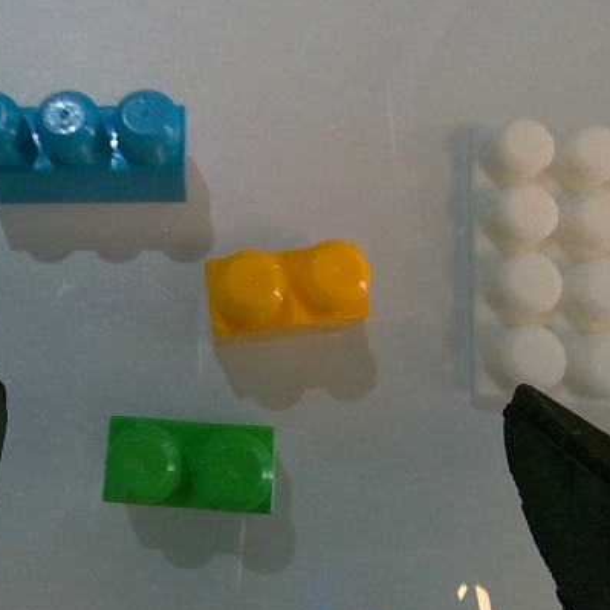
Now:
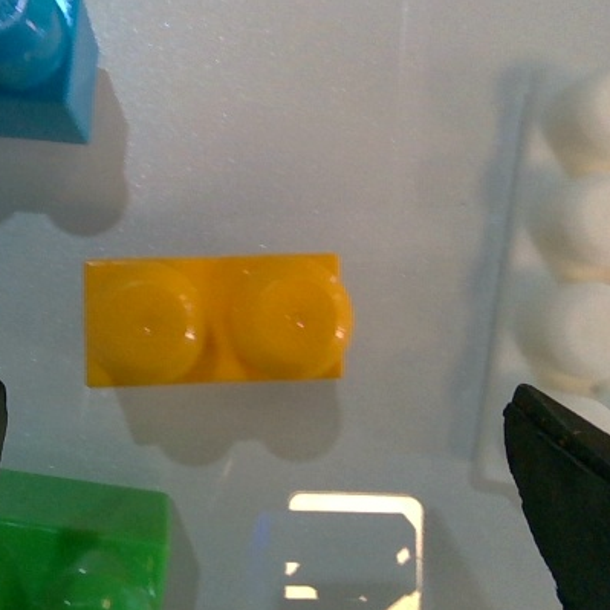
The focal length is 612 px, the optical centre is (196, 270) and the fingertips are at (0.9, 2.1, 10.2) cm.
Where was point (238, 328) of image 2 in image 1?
[304, 283]
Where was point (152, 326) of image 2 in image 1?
[256, 281]
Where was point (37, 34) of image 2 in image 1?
[169, 132]
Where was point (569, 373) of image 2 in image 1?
[519, 311]
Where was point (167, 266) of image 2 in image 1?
[256, 252]
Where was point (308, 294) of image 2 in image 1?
[341, 258]
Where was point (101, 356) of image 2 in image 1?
[224, 311]
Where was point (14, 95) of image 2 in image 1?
[153, 170]
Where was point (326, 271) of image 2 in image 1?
[352, 248]
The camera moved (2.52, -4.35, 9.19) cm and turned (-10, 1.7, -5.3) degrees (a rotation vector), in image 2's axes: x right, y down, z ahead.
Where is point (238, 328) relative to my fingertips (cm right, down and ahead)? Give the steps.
Match in image 1: (304, 283)
Lens distortion: small
Corrected for the turn = (304, 283) rotated by (10, -1.7, 5.3) degrees = (290, 185)
Shift in y = 185 − 328 = -143 px
Pixels from centre = 185 − 270 = -85 px
Depth = (focal length × move down − pixels from centre × move ahead) / shift = (612 × (-4.35) − (-85) × 9.19) / (-143) = (-2662.2 − (-781.15)) / (-143) = -1881.05 / (-143) = 13.2 cm
Right of the camera = (x − centre x) × depth / focal length = (238 − 196) × 13.2 / 612 = 0.9 cm
Down from the camera = (y − centre y) × depth / focal length = (328 − 270) × 13.2 / 612 = 1.3 cm
Offset = (right, down, depth) − fingertips = (0.9, 1.3, 13.2) − (0.9, 2.1, 10.2) = (0.0, -0.8, 3.0) cm
Would closing now pinch that exact spot? no
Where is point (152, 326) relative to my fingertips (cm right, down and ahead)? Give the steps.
Match in image 1: (256, 281)
Lens distortion: small
Corrected for the turn = (256, 281) rotated by (10, -1.7, 5.3) degrees = (242, 178)
Shift in y = 178 − 326 = -148 px
Pixels from centre = 178 − 270 = -92 px
Depth = (focal length × move down − pixels from centre × move ahead) / shift = (612 × (-4.35) − (-92) × 9.19) / (-148) = (-2662.2 − (-845.48)) / (-148) = -1816.72 / (-148) = 12.3 cm
Right of the camera = (x − centre x) × depth / focal length = (152 − 196) × 12.3 / 612 = -0.9 cm
Down from the camera = (y − centre y) × depth / focal length = (326 − 270) × 12.3 / 612 = 1.1 cm
Offset = (right, down, depth) − fingertips = (-0.9, 1.1, 12.3) − (0.9, 2.1, 10.2) = (-1.8, -1.0, 2.1) cm
Would closing now pinch that exact spot? no
